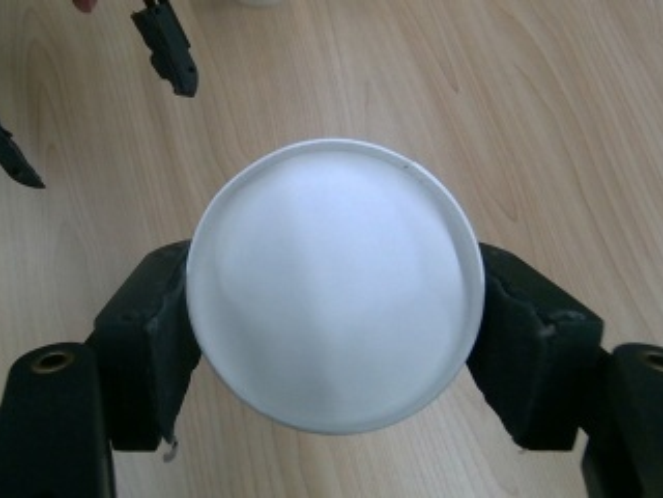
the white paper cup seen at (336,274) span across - 0.054 metres
